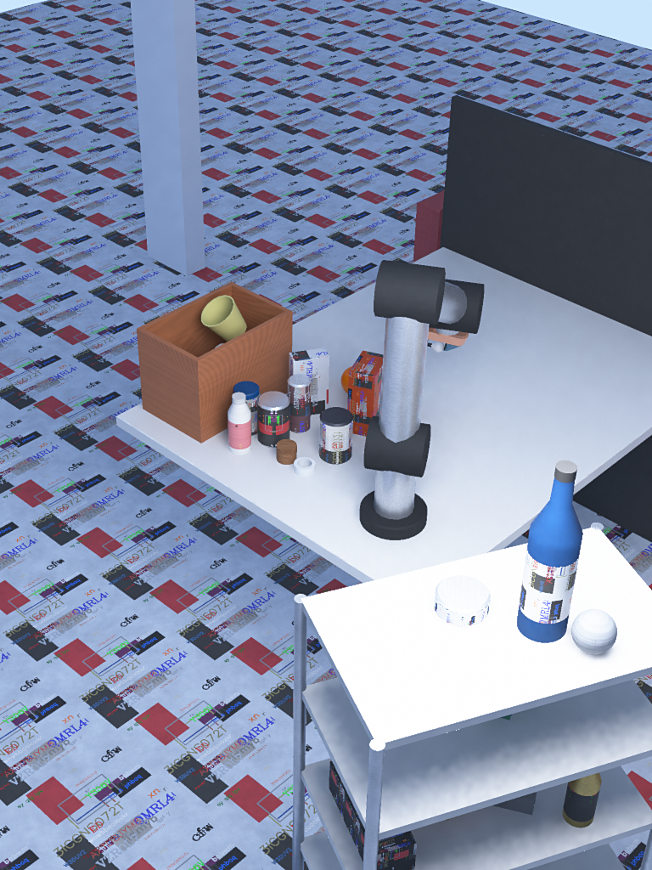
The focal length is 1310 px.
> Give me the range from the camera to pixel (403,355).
8.2 feet.
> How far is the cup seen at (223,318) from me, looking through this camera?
10.1 feet.
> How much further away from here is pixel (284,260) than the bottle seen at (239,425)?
6.9 feet.
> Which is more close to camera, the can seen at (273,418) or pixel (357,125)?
The can seen at (273,418).
